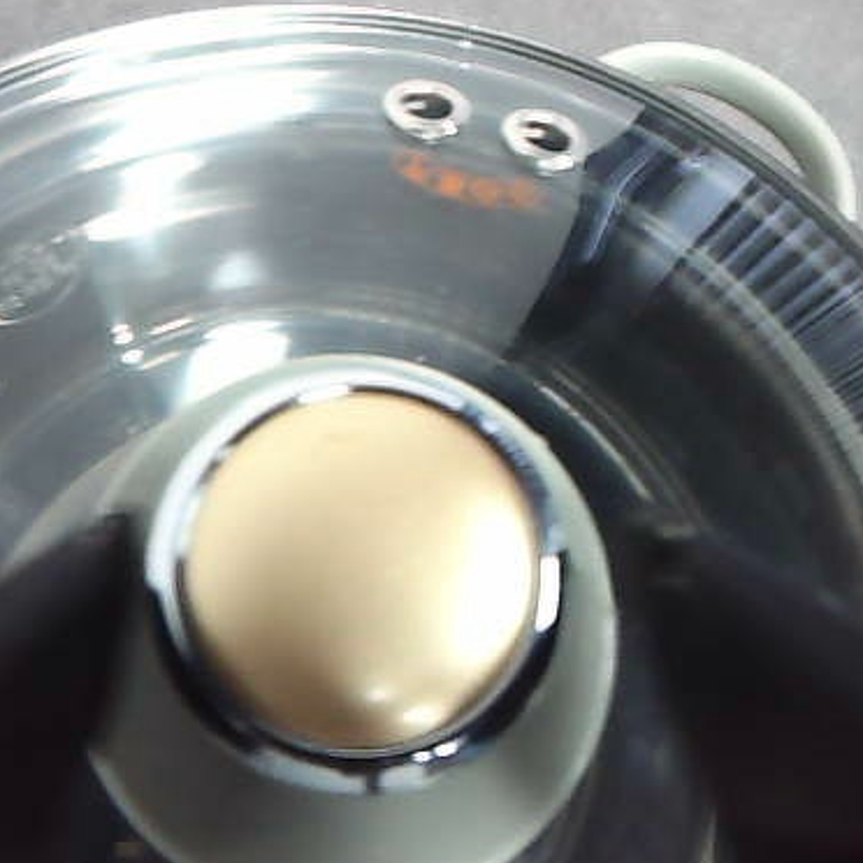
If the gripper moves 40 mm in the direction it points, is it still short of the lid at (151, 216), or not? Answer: yep
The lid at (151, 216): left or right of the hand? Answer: left
